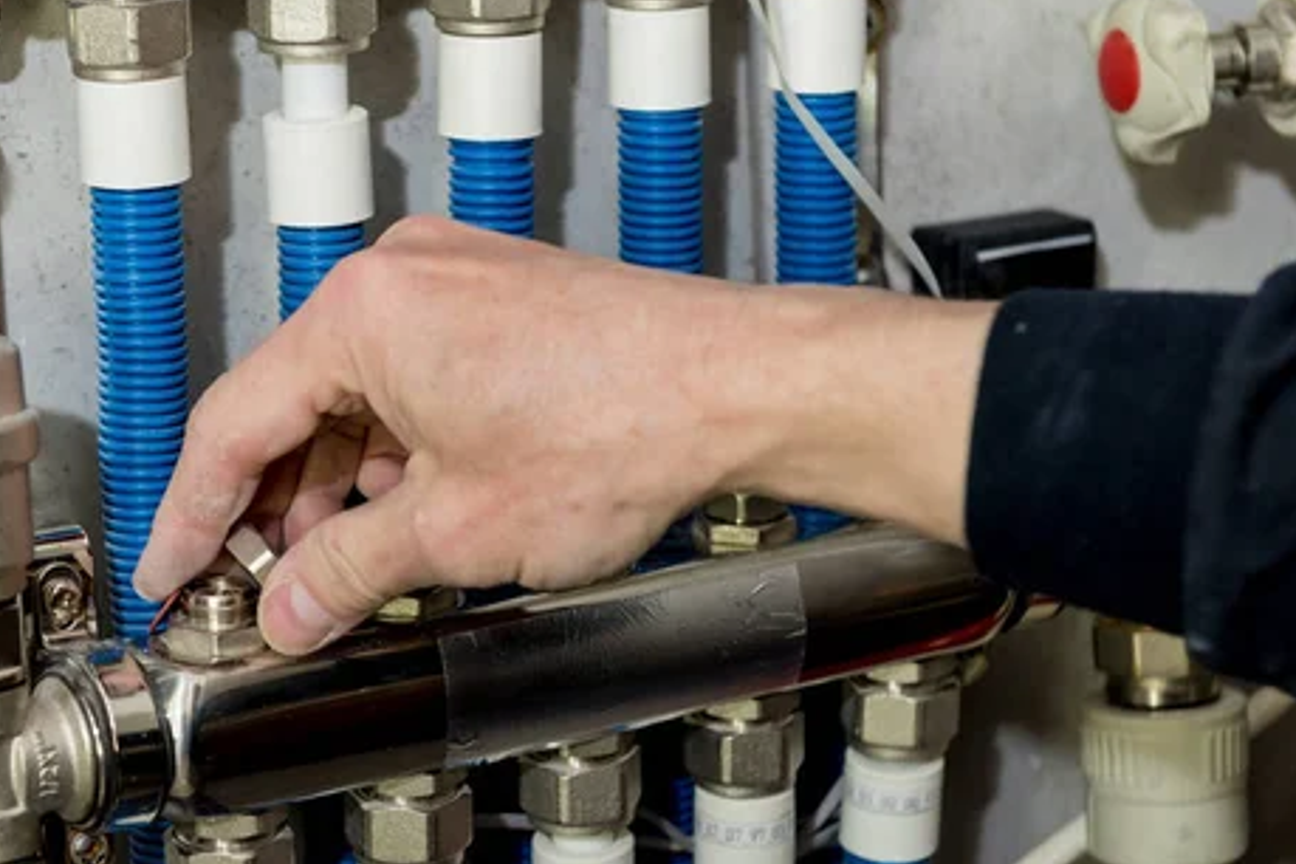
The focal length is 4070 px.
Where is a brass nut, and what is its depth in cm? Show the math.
Location: (314, 12)
Edges: (249, 12), (376, 9)
Size in the image = sqrt((376 - 249)^2 + (12 - 9)^2) = 127 px
True size: about 3.4 cm
Depth = focal length * true size / size in the image = 4070 * 3.4 / 127 = 109.0 cm
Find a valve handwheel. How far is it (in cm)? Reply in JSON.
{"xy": [1156, 69], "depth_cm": 120.3}
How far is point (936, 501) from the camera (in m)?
0.984
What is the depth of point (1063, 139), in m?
1.259
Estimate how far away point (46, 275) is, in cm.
111.6
